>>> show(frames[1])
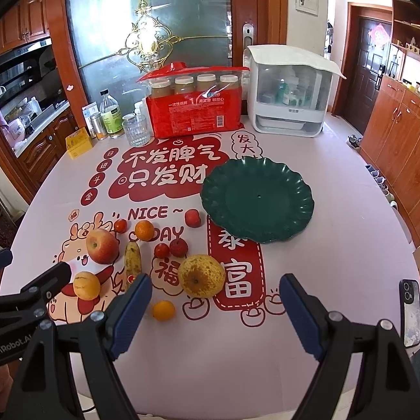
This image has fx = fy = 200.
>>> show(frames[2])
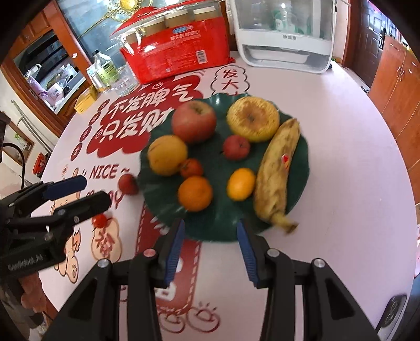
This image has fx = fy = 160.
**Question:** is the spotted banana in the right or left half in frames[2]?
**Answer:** right

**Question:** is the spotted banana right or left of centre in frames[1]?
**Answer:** left

